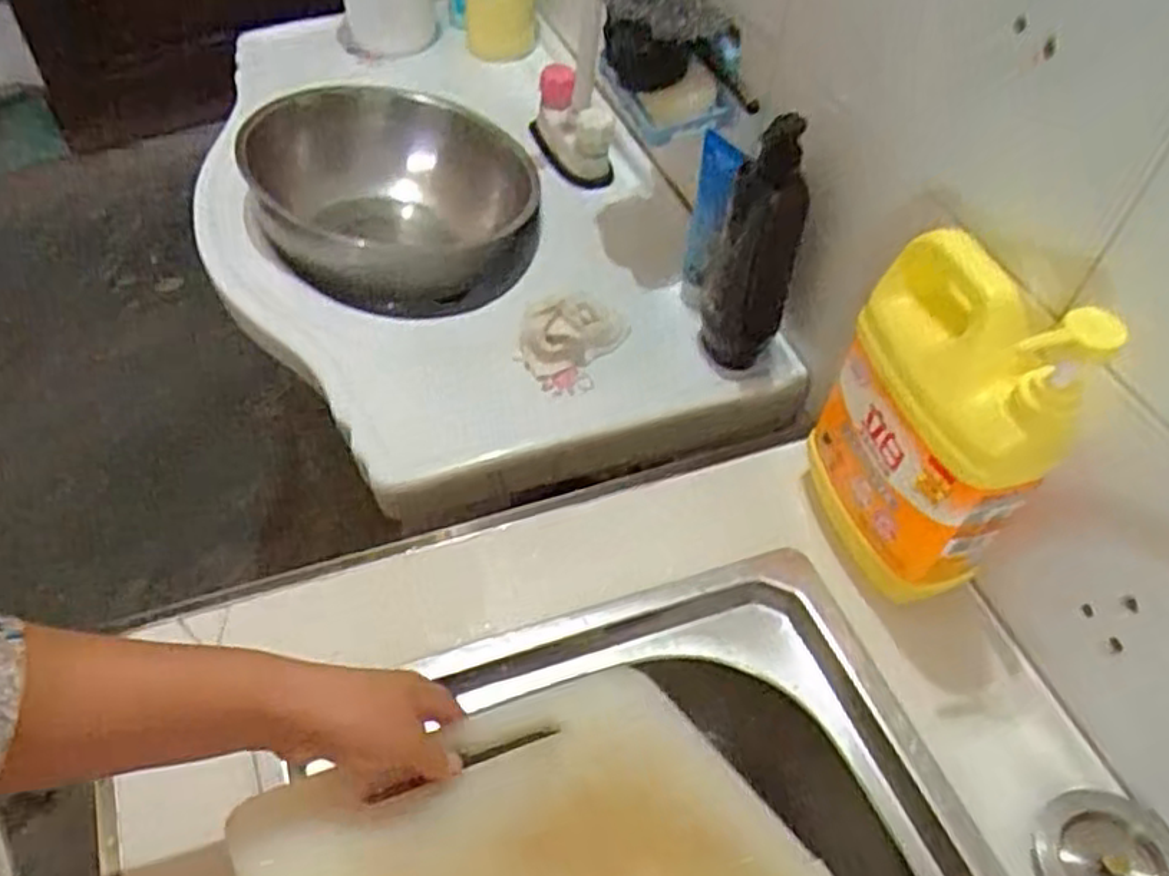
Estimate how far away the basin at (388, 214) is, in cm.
96.8
